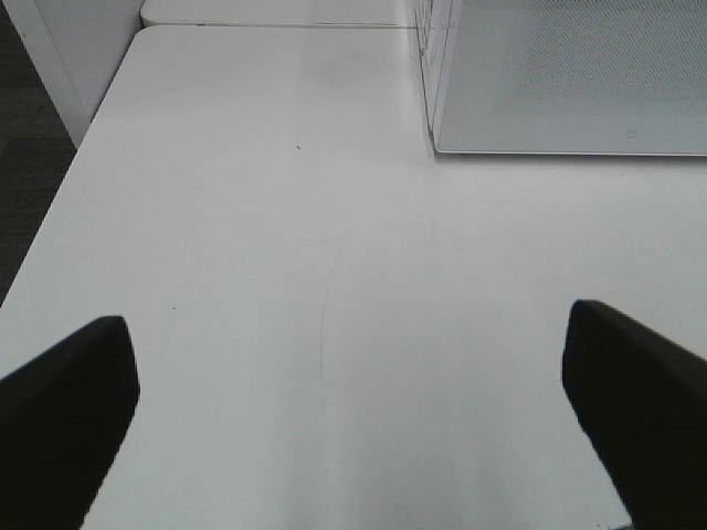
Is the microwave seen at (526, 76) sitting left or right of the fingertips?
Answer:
Looks like right.
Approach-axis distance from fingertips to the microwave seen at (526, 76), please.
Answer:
Around 36.3 cm forward.
